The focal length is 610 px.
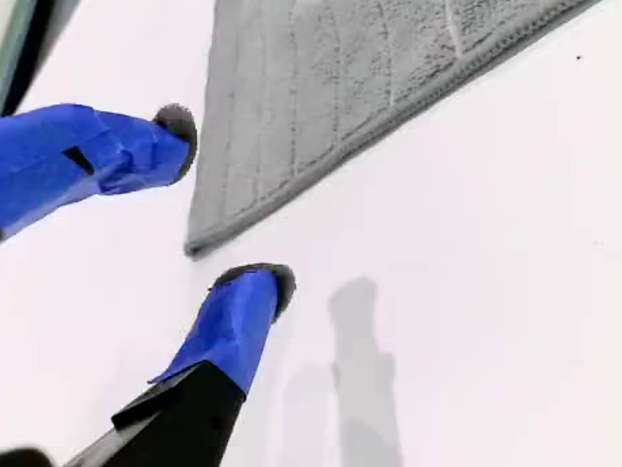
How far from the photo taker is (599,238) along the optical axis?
11.5cm

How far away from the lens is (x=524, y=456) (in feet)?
0.369

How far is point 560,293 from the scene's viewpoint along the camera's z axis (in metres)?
0.117

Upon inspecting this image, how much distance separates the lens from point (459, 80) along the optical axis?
0.151 metres

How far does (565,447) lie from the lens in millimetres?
108

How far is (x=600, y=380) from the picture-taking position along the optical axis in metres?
0.106

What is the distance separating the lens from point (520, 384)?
0.388 feet

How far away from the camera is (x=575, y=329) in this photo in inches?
4.43

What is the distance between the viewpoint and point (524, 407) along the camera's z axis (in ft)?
0.380
